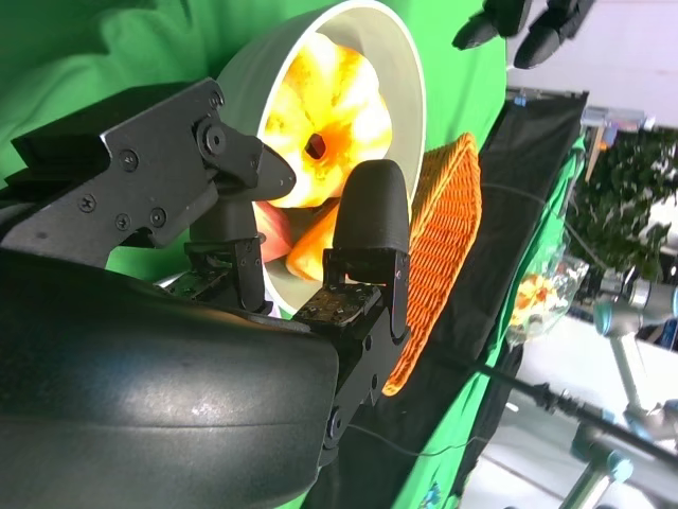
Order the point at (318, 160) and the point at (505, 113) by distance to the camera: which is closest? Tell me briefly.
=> It looks like the point at (318, 160) is nearer.
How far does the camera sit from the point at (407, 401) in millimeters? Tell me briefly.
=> 944 mm, roughly.
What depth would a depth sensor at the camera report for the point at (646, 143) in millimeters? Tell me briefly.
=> 4141 mm or so.
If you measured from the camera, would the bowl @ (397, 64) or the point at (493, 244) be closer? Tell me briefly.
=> The bowl @ (397, 64) is nearer.
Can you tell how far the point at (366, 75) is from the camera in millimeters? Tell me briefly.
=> That's 252 mm.
